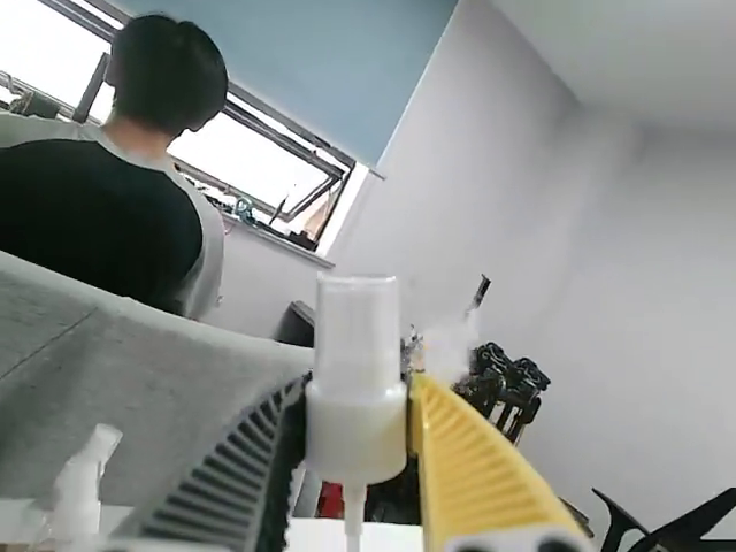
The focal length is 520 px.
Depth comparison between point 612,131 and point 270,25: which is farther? Point 612,131
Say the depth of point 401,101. About 2.28 meters
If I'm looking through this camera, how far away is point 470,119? About 2.53 meters
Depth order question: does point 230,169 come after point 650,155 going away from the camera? No
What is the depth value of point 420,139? About 2.43 meters
